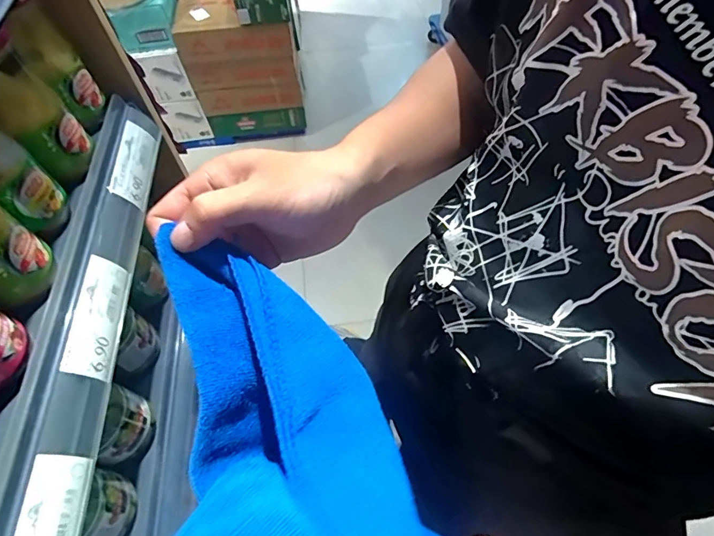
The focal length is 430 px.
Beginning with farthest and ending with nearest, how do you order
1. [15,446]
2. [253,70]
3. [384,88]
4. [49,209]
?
[384,88]
[253,70]
[49,209]
[15,446]

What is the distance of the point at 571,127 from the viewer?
223mm

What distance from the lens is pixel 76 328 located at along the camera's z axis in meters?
0.330

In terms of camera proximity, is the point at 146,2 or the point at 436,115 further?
the point at 146,2

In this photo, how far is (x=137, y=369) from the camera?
493 millimetres

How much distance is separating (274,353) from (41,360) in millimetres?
202

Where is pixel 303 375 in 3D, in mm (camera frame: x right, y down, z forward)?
(-27, 53, 217)

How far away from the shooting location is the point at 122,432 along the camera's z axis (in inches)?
16.71

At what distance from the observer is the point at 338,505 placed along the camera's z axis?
17.6 cm

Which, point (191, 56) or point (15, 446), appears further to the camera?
point (191, 56)

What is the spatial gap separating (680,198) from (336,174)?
16.9 cm

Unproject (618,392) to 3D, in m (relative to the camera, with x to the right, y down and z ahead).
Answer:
(0.125, 0.060, 0.209)

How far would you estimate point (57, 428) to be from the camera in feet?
0.972

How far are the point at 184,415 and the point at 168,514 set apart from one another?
0.094 metres

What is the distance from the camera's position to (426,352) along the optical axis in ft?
1.188

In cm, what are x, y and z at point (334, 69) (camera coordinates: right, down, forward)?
(-11.1, -99.8, 211.2)

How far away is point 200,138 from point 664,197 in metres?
1.942

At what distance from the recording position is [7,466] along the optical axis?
277 millimetres

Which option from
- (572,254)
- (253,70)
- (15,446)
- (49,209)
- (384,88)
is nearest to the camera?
(572,254)

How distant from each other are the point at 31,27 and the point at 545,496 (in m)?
0.563

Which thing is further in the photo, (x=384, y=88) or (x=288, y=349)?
(x=384, y=88)

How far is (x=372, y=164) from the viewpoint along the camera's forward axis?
0.278m

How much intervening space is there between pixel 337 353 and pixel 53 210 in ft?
0.923
